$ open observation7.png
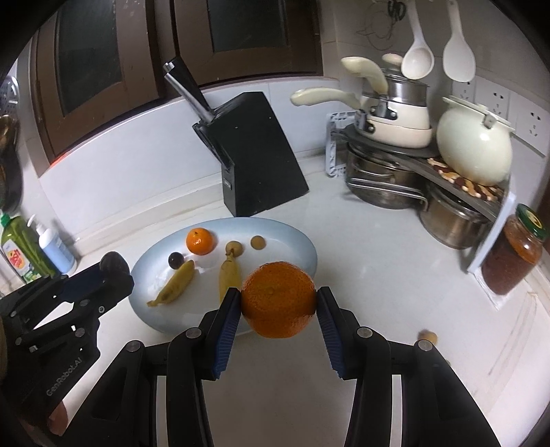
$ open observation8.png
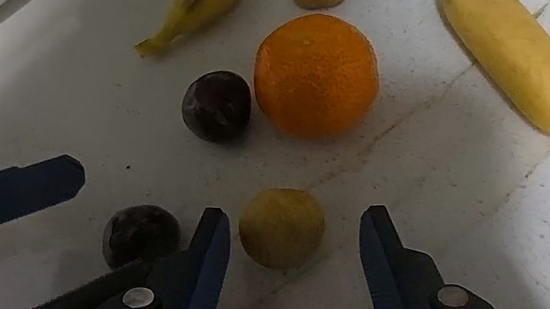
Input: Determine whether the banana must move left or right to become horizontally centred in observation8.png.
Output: Left
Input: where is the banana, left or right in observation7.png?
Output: Left
